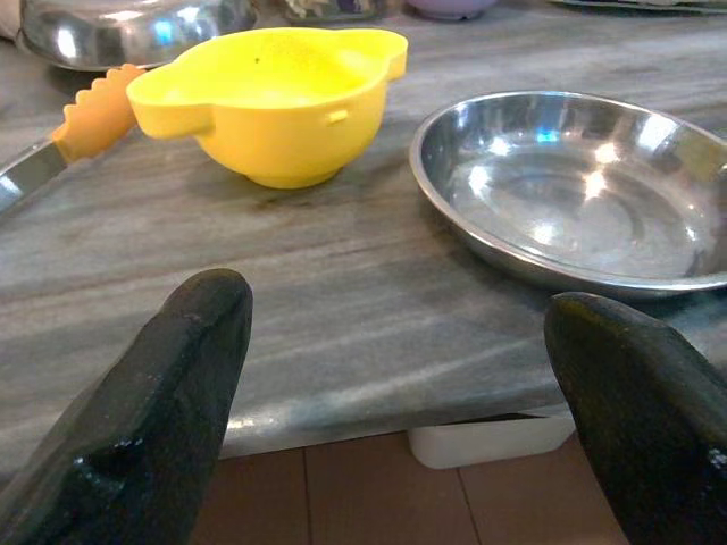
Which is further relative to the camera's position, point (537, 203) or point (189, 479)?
point (537, 203)

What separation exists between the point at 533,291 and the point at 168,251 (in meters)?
0.16

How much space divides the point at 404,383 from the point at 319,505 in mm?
745

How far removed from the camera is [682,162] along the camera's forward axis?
0.22m

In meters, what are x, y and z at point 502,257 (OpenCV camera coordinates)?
(0.049, -0.005, 0.167)

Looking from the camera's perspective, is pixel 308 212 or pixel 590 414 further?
pixel 308 212

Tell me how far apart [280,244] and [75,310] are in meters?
0.09

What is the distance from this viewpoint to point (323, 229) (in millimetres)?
214

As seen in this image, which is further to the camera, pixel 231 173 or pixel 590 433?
pixel 231 173

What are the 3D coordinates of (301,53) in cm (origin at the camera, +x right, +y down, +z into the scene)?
(-3.7, -12.5, 26.3)

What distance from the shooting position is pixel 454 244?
20.5cm

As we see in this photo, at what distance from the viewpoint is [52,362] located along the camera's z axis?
0.16m

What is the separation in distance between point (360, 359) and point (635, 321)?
101 millimetres

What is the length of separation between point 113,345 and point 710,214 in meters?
0.26

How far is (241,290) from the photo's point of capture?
9.1 centimetres

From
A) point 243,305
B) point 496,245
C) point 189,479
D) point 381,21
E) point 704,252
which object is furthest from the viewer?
point 381,21

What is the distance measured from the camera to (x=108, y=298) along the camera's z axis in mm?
185

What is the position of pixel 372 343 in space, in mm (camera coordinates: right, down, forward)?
(2, 26, 168)

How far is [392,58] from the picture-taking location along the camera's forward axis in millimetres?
220

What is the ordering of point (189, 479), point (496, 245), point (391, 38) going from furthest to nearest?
point (391, 38), point (496, 245), point (189, 479)

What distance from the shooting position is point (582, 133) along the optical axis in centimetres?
24.6

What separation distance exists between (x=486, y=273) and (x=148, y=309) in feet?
0.45

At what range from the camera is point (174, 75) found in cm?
21.9
